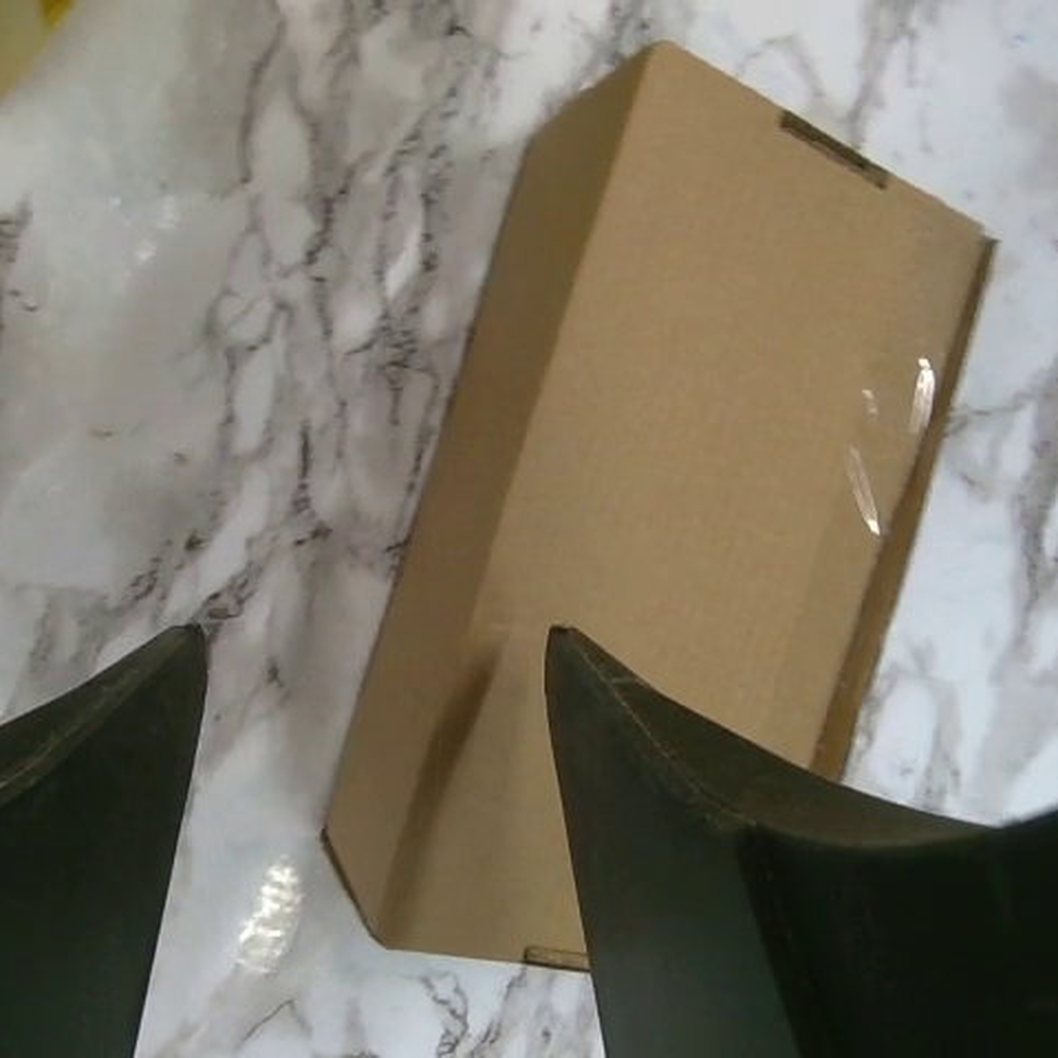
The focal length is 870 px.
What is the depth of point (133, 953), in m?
0.111
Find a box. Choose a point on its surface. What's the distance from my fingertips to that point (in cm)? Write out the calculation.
Where the fingertips would meet: at (372, 648), depth ≈ 14.9 cm
Box: at (691, 422), depth ≈ 17.3 cm
Ahead = object depth - fingertip depth = 17.3 - 14.9 = 2.4 cm
Right of the fingertips ≈ 6.3 cm
Down from the fingertips ≈ -4.2 cm
Total distance = sqrt(ahead^2 + right^2 + down^2) = sqrt(2.4^2 + 6.3^2 + (-4.2)^2) = 7.9 cm
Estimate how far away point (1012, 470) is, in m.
0.273
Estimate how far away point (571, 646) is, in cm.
13.4
